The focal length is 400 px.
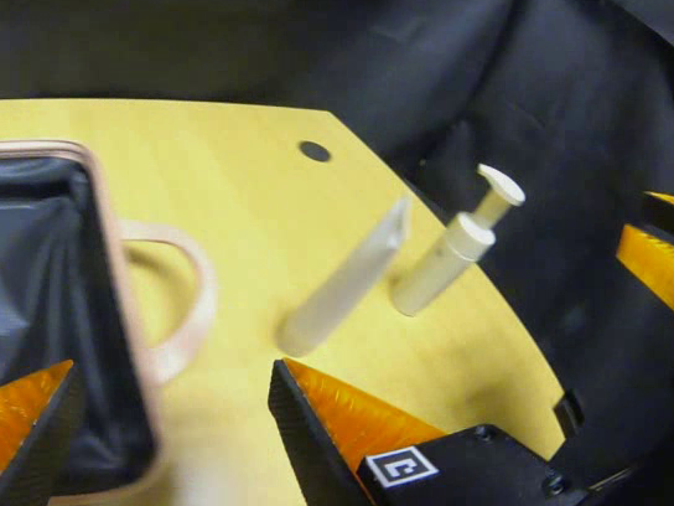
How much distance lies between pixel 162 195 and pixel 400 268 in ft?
0.98

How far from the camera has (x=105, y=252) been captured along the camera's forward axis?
9.04 inches

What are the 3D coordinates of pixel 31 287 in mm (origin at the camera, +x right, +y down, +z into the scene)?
(-224, 37, 233)

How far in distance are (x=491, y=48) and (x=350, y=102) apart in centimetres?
34.9

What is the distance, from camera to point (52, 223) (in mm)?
274

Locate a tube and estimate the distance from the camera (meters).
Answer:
(343, 293), 0.274 meters

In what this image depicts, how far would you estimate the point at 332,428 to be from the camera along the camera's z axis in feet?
0.34

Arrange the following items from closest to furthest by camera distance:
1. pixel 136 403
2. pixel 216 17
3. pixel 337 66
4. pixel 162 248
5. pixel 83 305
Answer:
pixel 136 403 → pixel 83 305 → pixel 162 248 → pixel 216 17 → pixel 337 66

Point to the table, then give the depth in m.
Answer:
(250,163), 0.488 m

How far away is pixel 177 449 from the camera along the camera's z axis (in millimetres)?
228

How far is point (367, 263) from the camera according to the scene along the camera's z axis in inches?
9.90

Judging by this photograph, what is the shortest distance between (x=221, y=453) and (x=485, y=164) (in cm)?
86.3

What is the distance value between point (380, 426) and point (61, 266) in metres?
0.28

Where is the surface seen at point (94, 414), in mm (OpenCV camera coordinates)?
(-142, 127, 203)

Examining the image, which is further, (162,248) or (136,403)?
(162,248)

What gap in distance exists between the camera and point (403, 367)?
39.0 centimetres

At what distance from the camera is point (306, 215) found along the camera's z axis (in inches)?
18.41

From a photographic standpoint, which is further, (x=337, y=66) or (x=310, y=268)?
(x=337, y=66)

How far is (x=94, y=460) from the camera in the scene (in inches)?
7.25
